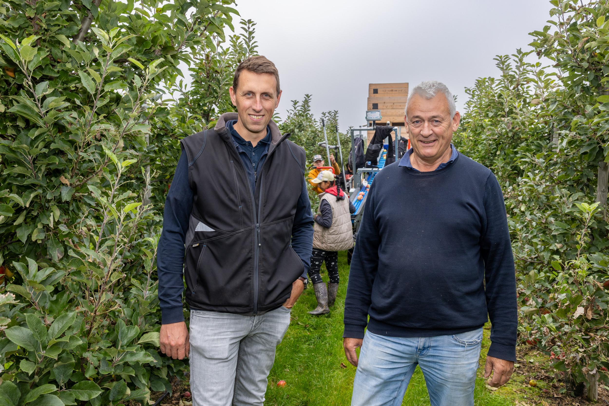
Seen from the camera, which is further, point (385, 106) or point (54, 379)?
point (385, 106)

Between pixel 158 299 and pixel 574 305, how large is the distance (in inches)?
98.0

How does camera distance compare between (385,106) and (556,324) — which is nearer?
(556,324)

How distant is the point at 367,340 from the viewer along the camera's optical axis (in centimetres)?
202

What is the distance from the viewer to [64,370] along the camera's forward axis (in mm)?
1427

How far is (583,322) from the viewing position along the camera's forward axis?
2510mm

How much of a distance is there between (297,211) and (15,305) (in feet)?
4.59

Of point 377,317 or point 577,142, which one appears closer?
point 377,317

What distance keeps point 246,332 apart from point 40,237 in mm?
1039

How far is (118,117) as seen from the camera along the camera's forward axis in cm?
223

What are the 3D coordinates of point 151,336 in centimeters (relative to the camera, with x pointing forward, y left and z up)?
(177, 68, -59)

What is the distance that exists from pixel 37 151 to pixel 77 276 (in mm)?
577

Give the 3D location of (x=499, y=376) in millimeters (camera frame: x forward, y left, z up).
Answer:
(1855, -905, -805)

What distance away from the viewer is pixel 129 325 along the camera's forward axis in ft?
6.34

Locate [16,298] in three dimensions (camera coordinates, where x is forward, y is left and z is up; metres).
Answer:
(1.67, 1.20, -0.40)

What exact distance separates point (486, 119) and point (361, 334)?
619cm

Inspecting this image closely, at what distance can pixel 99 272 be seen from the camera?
1670 mm

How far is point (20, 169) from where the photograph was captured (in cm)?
175

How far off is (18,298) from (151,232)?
871mm

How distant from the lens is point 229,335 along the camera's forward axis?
194 centimetres

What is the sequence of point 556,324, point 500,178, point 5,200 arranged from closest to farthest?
point 5,200
point 556,324
point 500,178

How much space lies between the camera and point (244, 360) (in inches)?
84.8

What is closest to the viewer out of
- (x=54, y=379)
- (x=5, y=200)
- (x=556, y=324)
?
(x=54, y=379)
